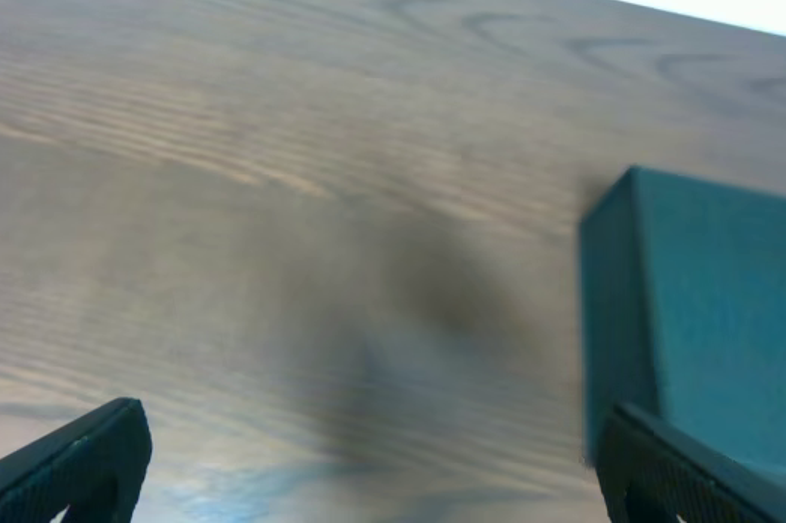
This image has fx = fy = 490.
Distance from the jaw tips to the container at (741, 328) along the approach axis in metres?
~0.151 m
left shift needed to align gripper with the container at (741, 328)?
No
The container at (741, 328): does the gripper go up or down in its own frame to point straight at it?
Down
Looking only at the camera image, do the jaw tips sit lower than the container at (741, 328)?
Yes
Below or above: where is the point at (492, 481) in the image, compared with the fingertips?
Below
